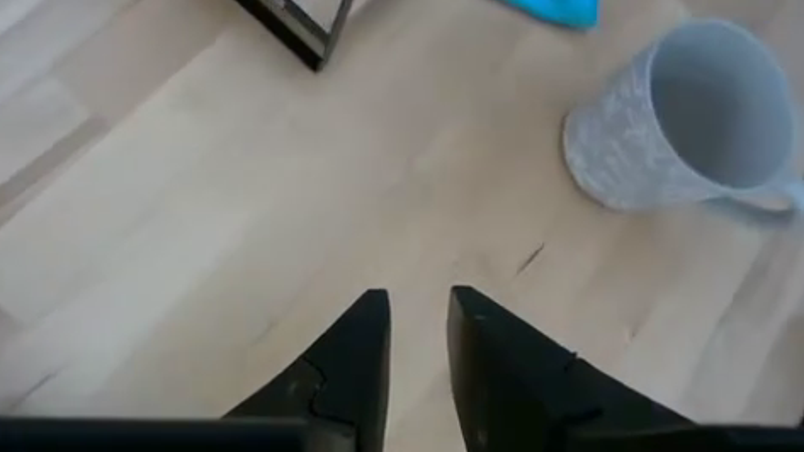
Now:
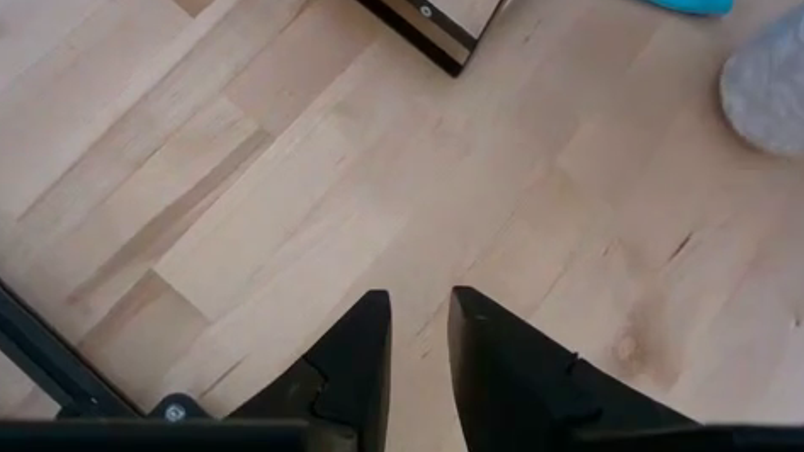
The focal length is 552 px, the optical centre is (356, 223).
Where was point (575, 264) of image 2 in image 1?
[426, 272]
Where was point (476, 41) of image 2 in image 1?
[331, 36]
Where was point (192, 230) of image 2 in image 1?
[7, 225]
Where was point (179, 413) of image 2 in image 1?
out of view
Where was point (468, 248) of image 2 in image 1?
[317, 253]
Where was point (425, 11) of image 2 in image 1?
[279, 0]
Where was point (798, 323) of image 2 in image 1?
[632, 336]
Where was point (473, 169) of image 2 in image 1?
[328, 170]
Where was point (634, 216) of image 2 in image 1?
[489, 225]
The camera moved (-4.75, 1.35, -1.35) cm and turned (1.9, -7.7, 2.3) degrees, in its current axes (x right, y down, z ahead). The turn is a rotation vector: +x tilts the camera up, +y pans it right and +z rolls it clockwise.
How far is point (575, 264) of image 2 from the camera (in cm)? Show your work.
Same point in image 1: (426, 272)
Lens distortion: small
Without the rotation = (426, 272) rotated by (-1.9, 7.7, -2.3) degrees = (506, 288)
Parallax in x = 506 - 575 = -69 px
Pixels from centre = 506 - 356 = 150 px
Depth = (focal length * move right - pixels from centre * move ahead) / parallax = (552 * (-4.75) - 150 * (-1.35)) / (-69) = (-2622 - (-202.5)) / (-69) = -2419.5 / (-69) = 35.1 cm
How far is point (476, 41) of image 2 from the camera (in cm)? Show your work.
Same point in image 1: (331, 36)
Lens distortion: small
Without the rotation = (331, 36) rotated by (-1.9, 7.7, -2.3) degrees = (398, 56)
Parallax in x = 398 - 476 = -78 px
Pixels from centre = 398 - 356 = 42 px
Depth = (focal length * move right - pixels from centre * move ahead) / parallax = (552 * (-4.75) - 42 * (-1.35)) / (-78) = (-2622 - (-56.7)) / (-78) = -2565.3 / (-78) = 32.9 cm
